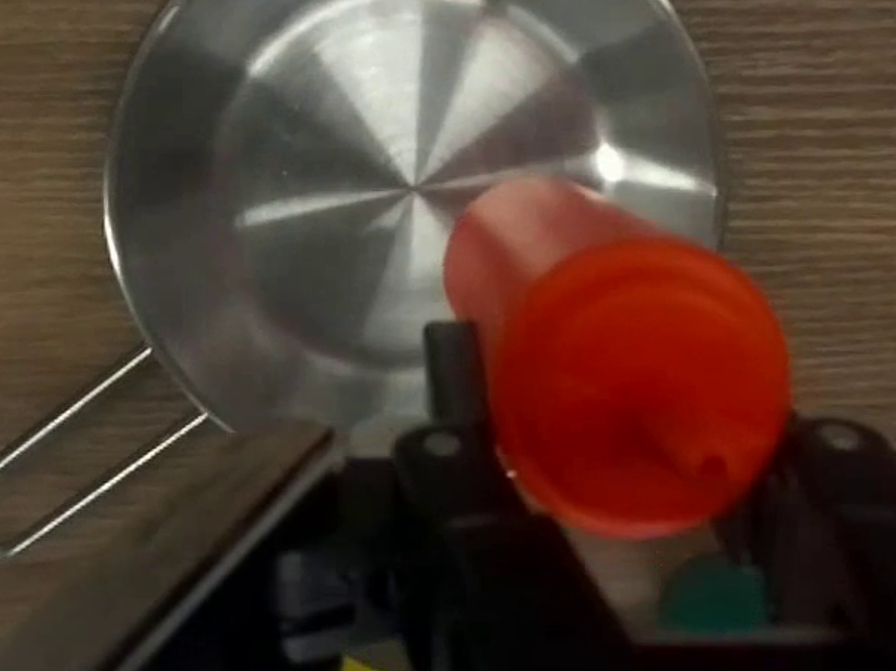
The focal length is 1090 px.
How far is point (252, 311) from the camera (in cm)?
26.4
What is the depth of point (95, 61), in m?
0.259
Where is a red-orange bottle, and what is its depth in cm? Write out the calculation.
Location: (636, 354)
Edge pixels: (489, 392), (765, 298)
Size in pixels = sqrt((765 - 489)^2 + (392 - 298)^2) = 292 px
Real size: about 3.5 cm
Distance = focal length * real size / size in pixels = 1090 * 3.5 / 292 = 13.1 cm
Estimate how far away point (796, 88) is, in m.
0.257
